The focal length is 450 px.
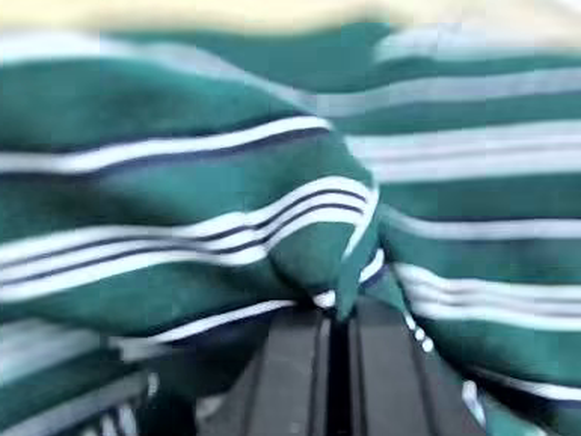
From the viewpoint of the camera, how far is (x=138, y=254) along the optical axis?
83mm

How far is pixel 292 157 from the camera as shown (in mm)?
86

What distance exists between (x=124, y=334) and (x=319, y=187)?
0.045 m

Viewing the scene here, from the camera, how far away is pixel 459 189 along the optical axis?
102 mm

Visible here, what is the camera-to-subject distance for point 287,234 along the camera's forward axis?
8.1 cm

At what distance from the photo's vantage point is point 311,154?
0.285ft

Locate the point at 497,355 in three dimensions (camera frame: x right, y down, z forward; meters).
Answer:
(0.043, 0.029, 0.092)

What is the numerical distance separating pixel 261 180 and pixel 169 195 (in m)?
0.016

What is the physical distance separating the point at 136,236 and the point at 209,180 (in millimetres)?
16

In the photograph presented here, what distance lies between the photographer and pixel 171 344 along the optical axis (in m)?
0.083

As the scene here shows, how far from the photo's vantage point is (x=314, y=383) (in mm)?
61

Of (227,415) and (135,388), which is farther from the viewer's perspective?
(135,388)

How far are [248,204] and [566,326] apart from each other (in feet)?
0.219

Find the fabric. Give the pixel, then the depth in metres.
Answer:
[323,257], 0.078 metres

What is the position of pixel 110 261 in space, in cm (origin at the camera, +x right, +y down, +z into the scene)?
(-3.2, 0.8, 8.3)

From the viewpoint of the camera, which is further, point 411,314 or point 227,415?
point 411,314

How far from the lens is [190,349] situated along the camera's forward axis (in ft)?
0.272

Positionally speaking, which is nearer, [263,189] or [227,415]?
[227,415]
